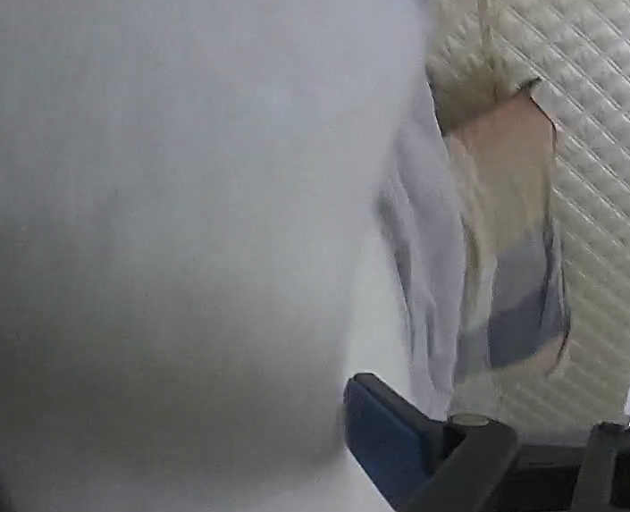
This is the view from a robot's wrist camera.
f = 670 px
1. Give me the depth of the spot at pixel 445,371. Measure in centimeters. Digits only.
104.9
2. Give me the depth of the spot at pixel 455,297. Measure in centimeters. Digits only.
95.1
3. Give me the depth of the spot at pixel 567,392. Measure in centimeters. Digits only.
155.3
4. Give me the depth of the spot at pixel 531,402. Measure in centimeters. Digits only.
158.7
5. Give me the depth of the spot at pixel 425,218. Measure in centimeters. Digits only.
79.3
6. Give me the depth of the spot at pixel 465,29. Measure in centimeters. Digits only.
103.9
